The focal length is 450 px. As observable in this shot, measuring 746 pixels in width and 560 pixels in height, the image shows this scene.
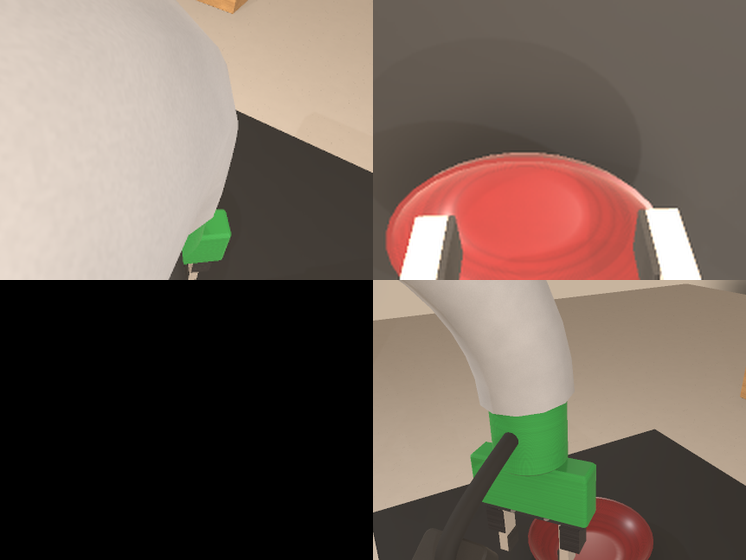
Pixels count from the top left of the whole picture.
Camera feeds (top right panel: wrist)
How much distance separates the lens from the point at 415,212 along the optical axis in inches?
10.38

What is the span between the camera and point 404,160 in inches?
10.35

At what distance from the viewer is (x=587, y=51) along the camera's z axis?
217mm

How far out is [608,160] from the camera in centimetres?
26.9

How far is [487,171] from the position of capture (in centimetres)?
26.2

